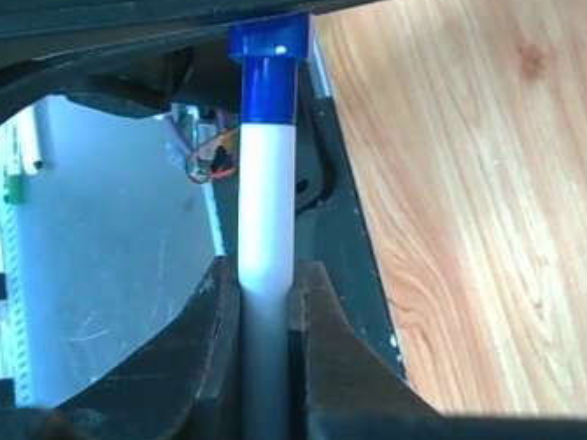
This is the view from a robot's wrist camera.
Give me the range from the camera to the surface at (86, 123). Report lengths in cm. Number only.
65.0
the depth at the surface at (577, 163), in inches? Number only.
11.6
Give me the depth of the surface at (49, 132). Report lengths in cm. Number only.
71.7
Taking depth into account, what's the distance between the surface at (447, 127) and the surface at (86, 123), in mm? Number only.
396
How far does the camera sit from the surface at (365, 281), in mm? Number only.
384
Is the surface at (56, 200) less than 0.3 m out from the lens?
No
